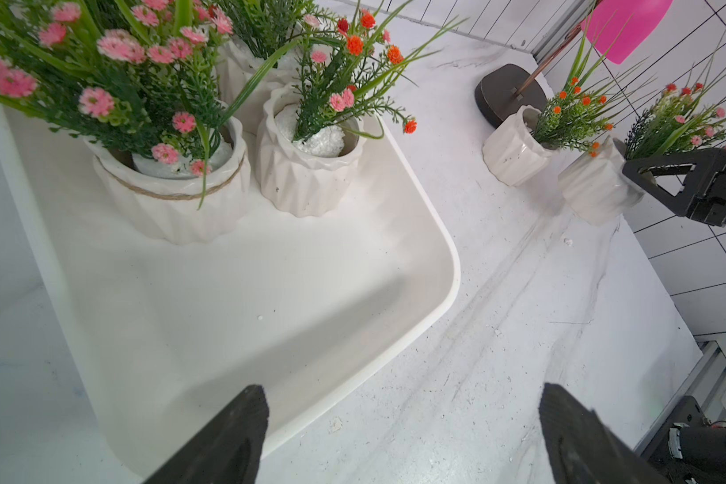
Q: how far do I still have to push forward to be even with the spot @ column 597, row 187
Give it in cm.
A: 30.4
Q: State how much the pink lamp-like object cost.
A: I can't tell its price from the photo.
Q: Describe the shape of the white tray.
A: Rectangular with rounded corners
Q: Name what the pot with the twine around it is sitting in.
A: A white tray
